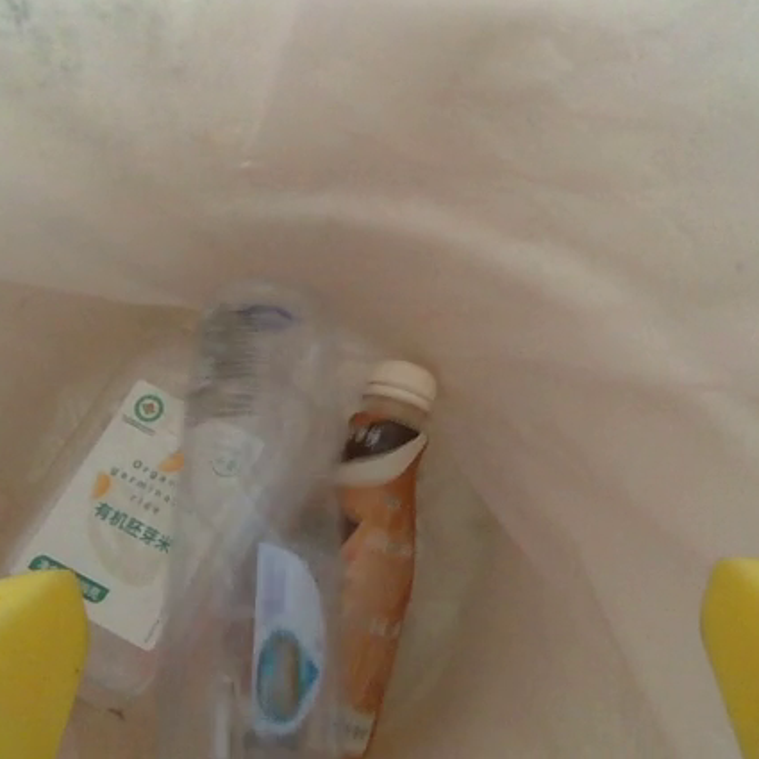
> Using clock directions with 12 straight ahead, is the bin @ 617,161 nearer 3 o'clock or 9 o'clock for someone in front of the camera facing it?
9 o'clock
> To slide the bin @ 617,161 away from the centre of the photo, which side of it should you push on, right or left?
left
